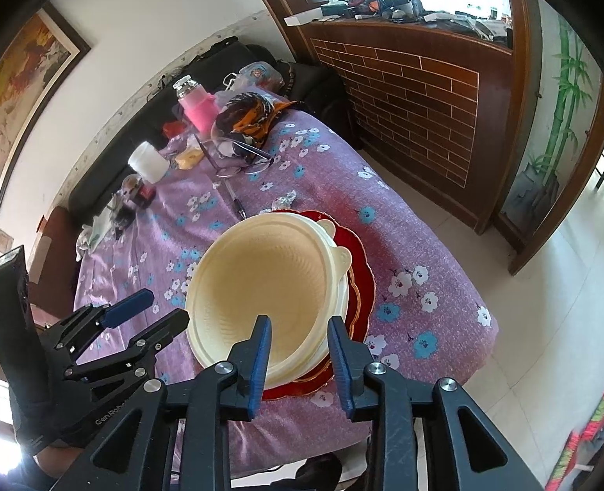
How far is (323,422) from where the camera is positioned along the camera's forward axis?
0.189 meters

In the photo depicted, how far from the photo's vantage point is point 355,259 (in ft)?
0.750

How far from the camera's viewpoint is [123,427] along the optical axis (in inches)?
1.59

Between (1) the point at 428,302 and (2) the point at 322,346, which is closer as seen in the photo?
(2) the point at 322,346

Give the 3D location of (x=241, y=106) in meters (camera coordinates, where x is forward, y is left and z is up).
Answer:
(0.413, 0.119, 0.281)

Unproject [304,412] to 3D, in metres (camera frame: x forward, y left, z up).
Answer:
(0.199, -0.004, -0.167)

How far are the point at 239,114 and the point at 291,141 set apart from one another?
14.1 centimetres

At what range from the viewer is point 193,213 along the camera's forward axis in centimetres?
42.9

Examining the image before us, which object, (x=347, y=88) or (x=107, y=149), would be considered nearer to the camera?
(x=347, y=88)

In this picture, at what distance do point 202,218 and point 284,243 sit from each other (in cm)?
26.2

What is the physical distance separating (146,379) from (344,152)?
14.46 inches

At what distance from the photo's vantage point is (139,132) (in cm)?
121.8

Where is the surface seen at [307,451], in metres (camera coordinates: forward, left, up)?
(0.181, -0.007, -0.212)

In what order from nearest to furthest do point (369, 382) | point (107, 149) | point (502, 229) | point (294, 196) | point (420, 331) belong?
point (369, 382)
point (420, 331)
point (294, 196)
point (502, 229)
point (107, 149)

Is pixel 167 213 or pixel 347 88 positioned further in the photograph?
pixel 347 88

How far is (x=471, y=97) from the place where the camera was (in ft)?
1.595

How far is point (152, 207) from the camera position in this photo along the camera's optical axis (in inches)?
20.41

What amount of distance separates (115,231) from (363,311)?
68.4cm

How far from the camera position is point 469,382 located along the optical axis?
2.161ft

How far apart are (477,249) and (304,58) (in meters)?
1.522

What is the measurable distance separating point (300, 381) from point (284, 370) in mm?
72

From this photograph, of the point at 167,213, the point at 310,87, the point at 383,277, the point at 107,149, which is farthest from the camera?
the point at 107,149

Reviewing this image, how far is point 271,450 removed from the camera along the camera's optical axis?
7.32 inches
